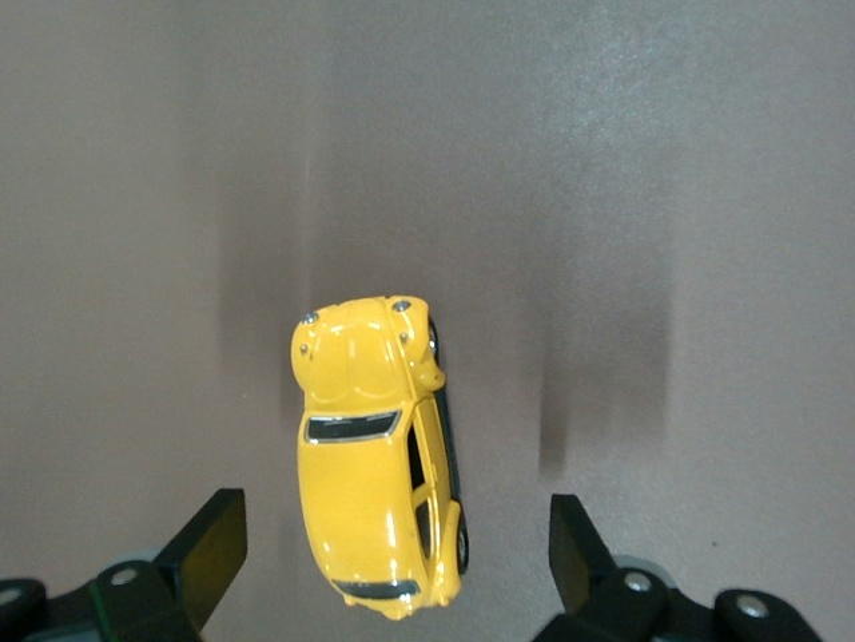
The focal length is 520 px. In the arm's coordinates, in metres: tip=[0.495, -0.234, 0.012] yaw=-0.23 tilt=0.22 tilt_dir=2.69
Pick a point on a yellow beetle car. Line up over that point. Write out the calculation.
Yellow beetle car: at (376, 468)
Going straight down, the gripper lands at: (399, 522)
Error right in the image: about -0.002 m
Error up in the image: about 0.022 m
Image right, in the arm's axes = (cos(yaw), sin(yaw)) = (cos(-0.23), sin(-0.23)) = (0.974, -0.228)
Image up, in the arm's axes = (-sin(yaw), cos(yaw)) = (0.228, 0.974)
Move = error right * image right + error up * image up = -0.002 * (0.974, -0.228) + 0.022 * (0.228, 0.974) = (0.003, 0.022) m
New position = tip + move = (0.495, -0.234) + (0.003, 0.022) = (0.498, -0.212) m
Distance to move = sqrt(0.003^2 + 0.022^2) = 0.022 m
Already lined up (within 0.02 m)? 0.022 >= 0.02, so no
